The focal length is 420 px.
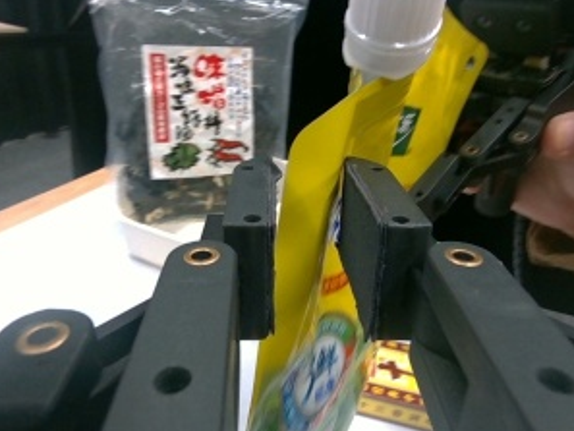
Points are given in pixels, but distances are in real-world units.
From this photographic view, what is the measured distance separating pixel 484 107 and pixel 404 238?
173 millimetres

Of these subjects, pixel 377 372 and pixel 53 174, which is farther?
pixel 53 174

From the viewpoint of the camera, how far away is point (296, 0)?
0.392 m

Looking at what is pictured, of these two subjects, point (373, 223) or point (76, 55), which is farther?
point (76, 55)

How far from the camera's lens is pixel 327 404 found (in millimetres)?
149

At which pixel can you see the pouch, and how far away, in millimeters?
(325, 300), 137 millimeters

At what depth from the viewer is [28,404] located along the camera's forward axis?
0.049 metres

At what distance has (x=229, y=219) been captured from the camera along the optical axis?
3.40 inches

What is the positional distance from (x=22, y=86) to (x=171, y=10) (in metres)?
2.348

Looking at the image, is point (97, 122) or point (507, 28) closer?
point (507, 28)

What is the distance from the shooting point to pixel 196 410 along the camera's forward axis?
48mm

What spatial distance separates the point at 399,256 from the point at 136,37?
1.129 feet

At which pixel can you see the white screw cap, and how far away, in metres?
(393, 24), 0.101 metres

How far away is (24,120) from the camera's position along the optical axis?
2.288m

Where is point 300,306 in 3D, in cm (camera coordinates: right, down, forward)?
(0.4, 2.6, 12.2)

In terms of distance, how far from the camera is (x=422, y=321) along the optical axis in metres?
0.083

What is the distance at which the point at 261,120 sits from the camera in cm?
41.7

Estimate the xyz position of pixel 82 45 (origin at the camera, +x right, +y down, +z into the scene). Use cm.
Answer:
(-64.0, -53.2, 129.0)

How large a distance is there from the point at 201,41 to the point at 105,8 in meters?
0.081
